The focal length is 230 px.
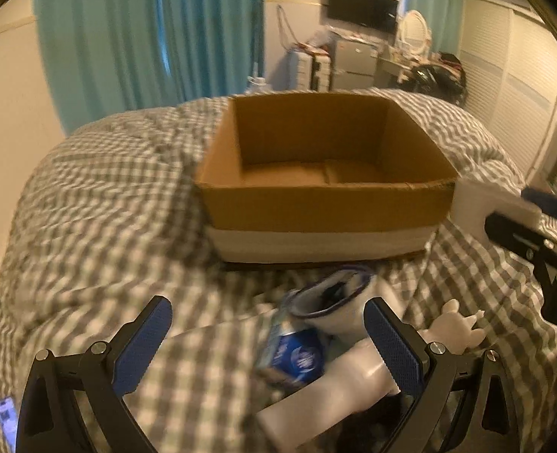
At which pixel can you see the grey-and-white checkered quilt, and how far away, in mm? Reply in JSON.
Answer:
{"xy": [98, 219], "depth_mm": 182}

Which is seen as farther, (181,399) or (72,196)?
(72,196)

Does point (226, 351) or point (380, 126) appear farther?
point (380, 126)

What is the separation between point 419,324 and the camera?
6.91 inches

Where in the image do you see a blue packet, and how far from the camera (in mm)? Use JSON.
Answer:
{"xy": [298, 359], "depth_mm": 150}

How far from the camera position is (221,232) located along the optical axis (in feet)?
0.623

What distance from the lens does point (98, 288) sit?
13.1 centimetres

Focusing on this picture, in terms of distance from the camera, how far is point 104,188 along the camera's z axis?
0.229m

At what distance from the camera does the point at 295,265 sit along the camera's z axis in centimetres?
22.9

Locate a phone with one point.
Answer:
(5, 419)

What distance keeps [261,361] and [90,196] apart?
26.2 centimetres

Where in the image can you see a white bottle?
(325, 405)

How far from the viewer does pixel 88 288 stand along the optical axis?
4.96 inches

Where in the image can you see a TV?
(363,6)

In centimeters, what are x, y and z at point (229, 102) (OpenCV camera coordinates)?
(-6.3, -16.1, 26.7)

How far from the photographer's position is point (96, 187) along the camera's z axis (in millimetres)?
228

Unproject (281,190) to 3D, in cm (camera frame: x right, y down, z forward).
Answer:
(0.2, -2.5, 15.9)

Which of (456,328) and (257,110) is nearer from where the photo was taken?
(456,328)

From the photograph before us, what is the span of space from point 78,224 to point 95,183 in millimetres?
114

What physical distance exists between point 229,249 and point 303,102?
21.7cm

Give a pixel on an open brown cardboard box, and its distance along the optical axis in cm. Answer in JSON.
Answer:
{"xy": [325, 203], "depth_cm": 17.0}

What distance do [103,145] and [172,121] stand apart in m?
0.172

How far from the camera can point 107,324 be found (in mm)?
117
